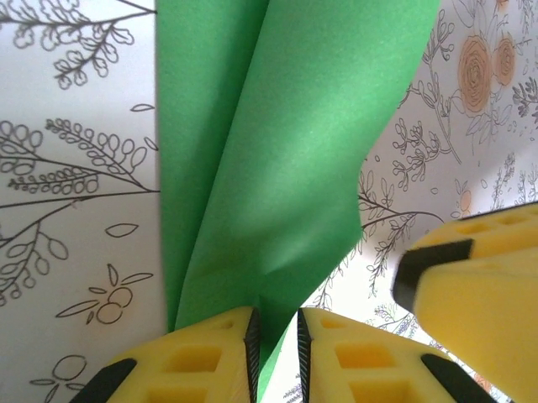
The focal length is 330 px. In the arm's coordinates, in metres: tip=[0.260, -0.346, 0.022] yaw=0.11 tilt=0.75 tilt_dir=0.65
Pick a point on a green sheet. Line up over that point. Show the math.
Green sheet: pixel (267, 136)
Going straight down, the gripper lands at: (275, 319)
Gap right in the image ≈ -0.007 m
Gap up in the image ≈ 0.052 m
Image right, in the arm's axes = (cos(yaw), sin(yaw)) = (cos(0.11), sin(0.11)) = (0.994, 0.110)
Image up, in the arm's axes = (-sin(yaw), cos(yaw)) = (-0.110, 0.994)
Move = gap right * image right + gap up * image up = -0.007 * (0.994, 0.110) + 0.052 * (-0.110, 0.994) = (-0.013, 0.051) m
Target = tip + move = (0.260, -0.346) + (-0.013, 0.051) = (0.247, -0.295) m
Length of the move = sqrt((-0.013)^2 + 0.051^2) = 0.053 m
Already lined up (within 0.02 m)? 0.053 >= 0.02, so no
